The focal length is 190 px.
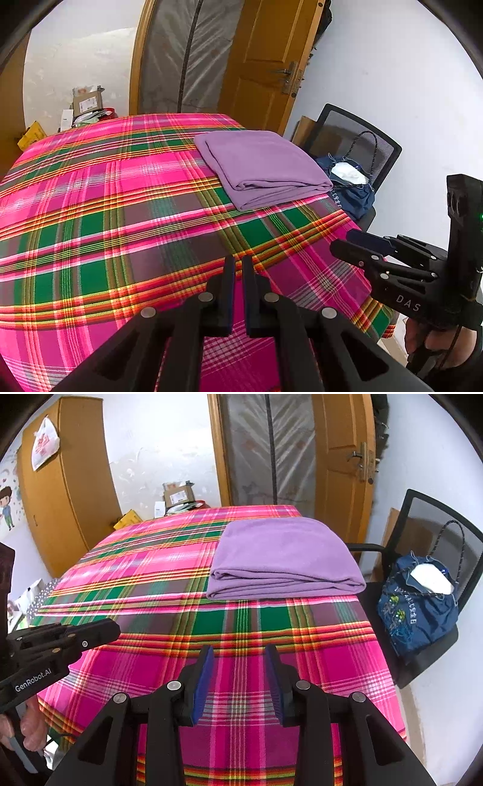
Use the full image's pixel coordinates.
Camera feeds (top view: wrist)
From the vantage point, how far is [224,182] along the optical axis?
26.4 centimetres

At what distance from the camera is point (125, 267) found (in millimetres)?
152

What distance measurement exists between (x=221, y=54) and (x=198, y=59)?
0.805ft

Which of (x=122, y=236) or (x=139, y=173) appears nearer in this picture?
(x=122, y=236)

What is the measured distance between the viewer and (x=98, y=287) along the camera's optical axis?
0.415 feet

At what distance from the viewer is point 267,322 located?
6.4 cm

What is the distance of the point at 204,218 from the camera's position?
225 millimetres

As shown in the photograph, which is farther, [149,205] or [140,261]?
[149,205]

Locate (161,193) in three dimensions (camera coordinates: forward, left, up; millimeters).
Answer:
(239, 108, 22)

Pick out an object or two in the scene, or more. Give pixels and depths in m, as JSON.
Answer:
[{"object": "plaid-covered table", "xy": [90, 217], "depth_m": 0.179}, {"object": "purple cloth", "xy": [265, 169], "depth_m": 0.270}]

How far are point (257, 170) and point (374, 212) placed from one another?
0.612 m

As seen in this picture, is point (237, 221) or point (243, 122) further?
point (243, 122)

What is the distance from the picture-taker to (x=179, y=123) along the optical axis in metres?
0.457

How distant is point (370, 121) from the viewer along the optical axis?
650mm

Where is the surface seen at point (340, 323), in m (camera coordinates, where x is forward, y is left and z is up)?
(0.055, -0.040, -0.045)

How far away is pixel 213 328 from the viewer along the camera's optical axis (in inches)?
2.43

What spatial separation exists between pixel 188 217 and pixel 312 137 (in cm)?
75.8

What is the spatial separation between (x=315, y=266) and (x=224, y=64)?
188.3 centimetres
